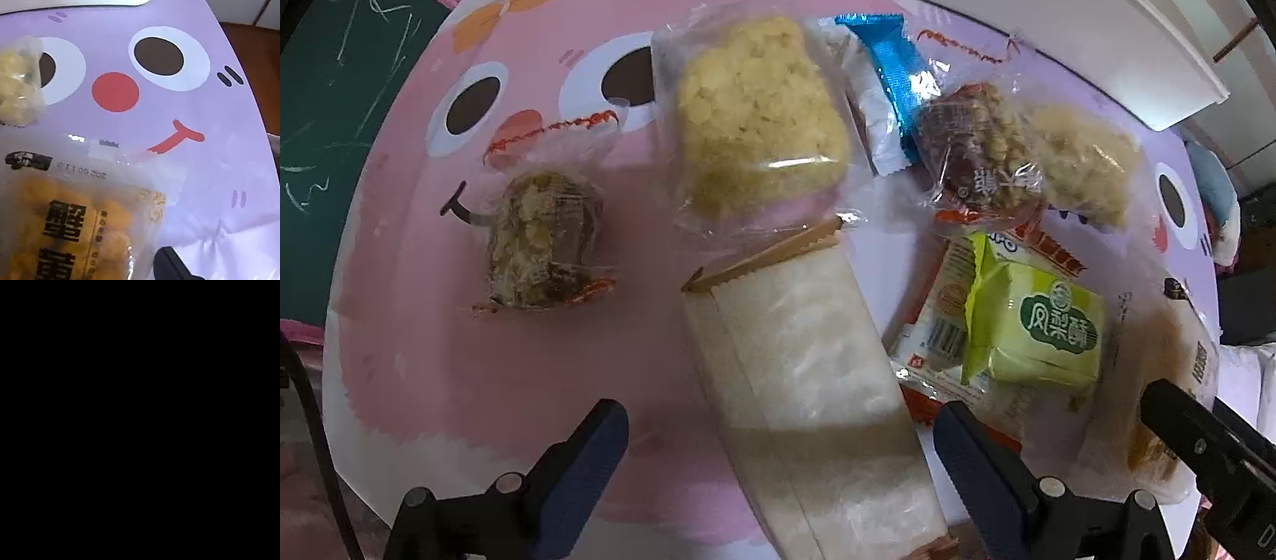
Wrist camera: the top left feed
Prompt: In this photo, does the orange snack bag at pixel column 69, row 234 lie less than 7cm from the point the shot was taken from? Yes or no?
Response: No.

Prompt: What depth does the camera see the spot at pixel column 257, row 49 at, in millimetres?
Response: Around 1227mm.

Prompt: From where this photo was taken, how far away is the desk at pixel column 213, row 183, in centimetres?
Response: Roughly 17.1cm.

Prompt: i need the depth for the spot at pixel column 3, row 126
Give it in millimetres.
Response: The depth is 160mm.

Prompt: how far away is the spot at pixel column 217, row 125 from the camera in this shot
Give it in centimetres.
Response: I'd estimate 18.8cm.

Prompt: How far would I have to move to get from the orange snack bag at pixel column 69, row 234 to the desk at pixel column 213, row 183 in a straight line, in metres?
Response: Straight line: 0.106m.

